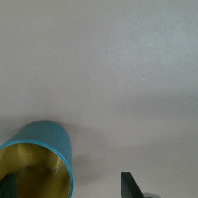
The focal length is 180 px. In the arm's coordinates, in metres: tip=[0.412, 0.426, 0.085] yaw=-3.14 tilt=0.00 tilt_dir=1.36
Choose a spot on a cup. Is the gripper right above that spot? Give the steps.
Cup: pixel (29, 181)
Where the gripper would land: (68, 175)
Offset right in the image ≈ -0.051 m
Offset up in the image ≈ -0.030 m
Image right, in the arm's axes = (cos(yaw), sin(yaw)) = (cos(-3.14), sin(-3.14)) = (-1.000, -0.002)
Image up, in the arm's axes = (-sin(yaw), cos(yaw)) = (0.002, -1.000)
Move = offset right × image right + offset up × image up = -0.051 × (-1.000, -0.002) + (-0.030) × (0.002, -1.000) = (0.051, 0.030) m
Target = tip + move = (0.412, 0.426) + (0.051, 0.030) = (0.463, 0.456) m
Length of the move = √(0.051² + 0.030²) = 0.059 m
Lined up (within 0.02 m)? 0.059 ≥ 0.02, so no
